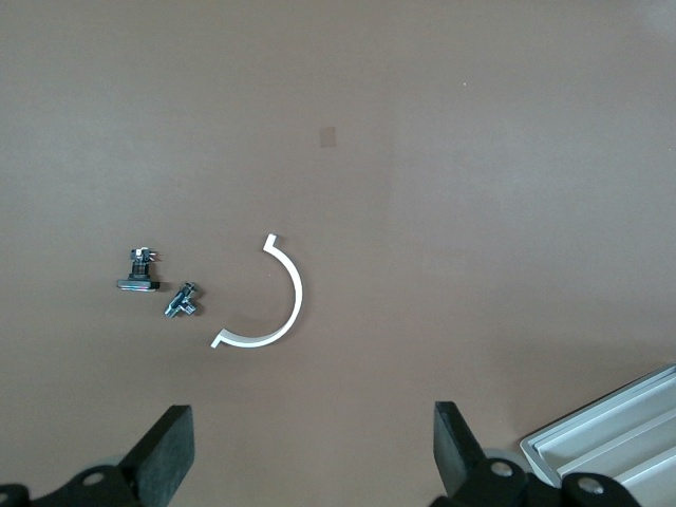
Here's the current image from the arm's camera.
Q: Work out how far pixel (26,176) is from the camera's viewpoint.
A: approx. 61.4 cm
